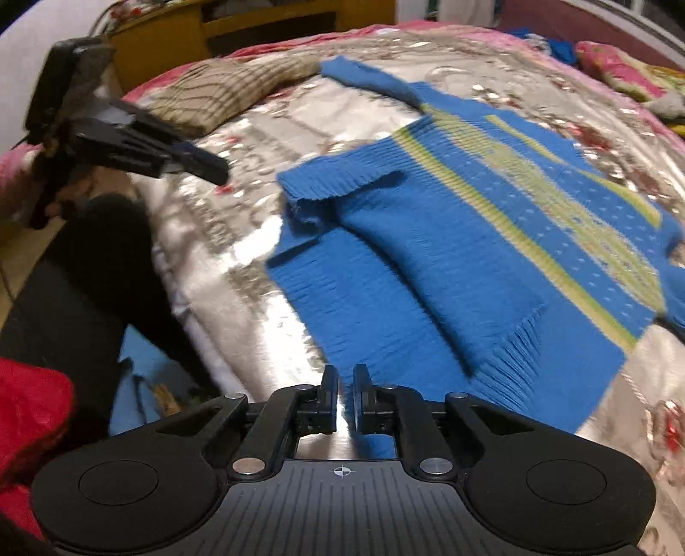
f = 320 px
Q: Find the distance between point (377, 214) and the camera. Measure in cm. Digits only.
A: 26.7
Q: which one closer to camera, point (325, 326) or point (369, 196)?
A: point (325, 326)
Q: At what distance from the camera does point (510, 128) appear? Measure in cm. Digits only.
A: 34.5
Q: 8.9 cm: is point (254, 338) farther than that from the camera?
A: Yes.
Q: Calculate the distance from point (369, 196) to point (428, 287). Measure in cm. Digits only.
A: 10.2
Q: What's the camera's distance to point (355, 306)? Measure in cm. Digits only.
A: 22.1
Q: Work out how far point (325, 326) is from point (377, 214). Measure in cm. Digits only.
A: 11.2
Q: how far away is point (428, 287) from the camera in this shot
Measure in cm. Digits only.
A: 22.4
